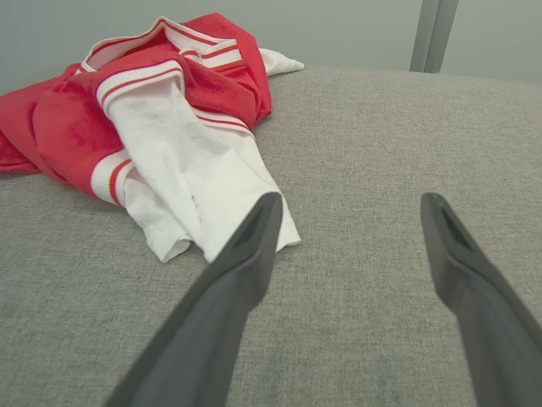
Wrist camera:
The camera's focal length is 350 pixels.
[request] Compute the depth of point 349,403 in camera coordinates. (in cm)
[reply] approximately 14.3 cm
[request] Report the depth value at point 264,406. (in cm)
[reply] approximately 14.7 cm
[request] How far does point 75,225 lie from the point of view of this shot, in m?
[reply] approximately 0.224 m
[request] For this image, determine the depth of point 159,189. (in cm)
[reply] approximately 19.8 cm
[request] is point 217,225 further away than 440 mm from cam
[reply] no
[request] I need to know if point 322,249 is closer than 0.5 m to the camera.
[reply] yes
